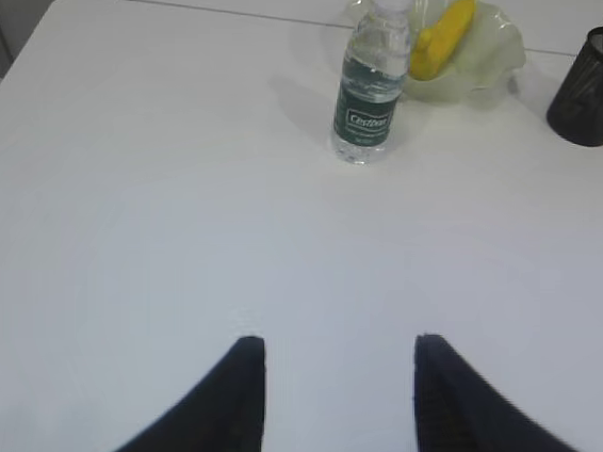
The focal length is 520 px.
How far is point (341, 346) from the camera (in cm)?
40.3
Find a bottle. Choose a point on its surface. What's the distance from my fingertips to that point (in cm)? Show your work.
Where the fingertips would meet: at (341, 373), depth ≈ 12.0 cm
Bottle: at (377, 52), depth ≈ 44.6 cm
Forward = object depth - fingertip depth = 44.6 - 12.0 = 32.6 cm
Right of the fingertips ≈ 3.7 cm
Down from the fingertips ≈ -18.7 cm
Total distance = √(forward² + right² + down²) = √(32.6² + 3.7² + (-18.7)²) = 37.8 cm
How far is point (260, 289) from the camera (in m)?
0.425
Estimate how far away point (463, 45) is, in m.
0.671
